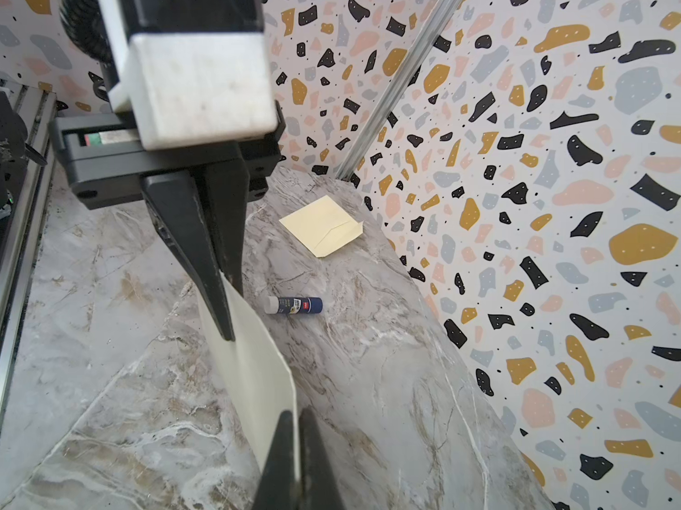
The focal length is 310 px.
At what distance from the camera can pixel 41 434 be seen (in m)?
0.245

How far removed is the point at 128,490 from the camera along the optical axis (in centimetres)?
25.9

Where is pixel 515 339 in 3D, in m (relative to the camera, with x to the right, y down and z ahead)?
(0.321, 0.149, 0.635)

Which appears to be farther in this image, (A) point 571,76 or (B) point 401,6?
(B) point 401,6

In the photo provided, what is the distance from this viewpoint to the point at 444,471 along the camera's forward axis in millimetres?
476

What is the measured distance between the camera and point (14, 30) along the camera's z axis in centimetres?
43.1

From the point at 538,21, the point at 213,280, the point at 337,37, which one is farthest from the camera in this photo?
the point at 337,37

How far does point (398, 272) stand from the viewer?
0.755m

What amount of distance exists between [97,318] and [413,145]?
29.72 inches

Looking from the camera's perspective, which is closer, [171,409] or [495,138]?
[171,409]

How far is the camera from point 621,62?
54.5cm

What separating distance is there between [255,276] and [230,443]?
0.240 metres

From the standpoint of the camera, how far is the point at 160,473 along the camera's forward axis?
280 millimetres

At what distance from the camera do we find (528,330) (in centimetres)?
62.1

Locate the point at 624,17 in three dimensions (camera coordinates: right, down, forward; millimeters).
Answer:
(433, -348, 544)

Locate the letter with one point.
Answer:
(258, 358)

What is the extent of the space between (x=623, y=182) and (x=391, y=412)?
48.6 cm

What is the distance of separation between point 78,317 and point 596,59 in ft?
2.761
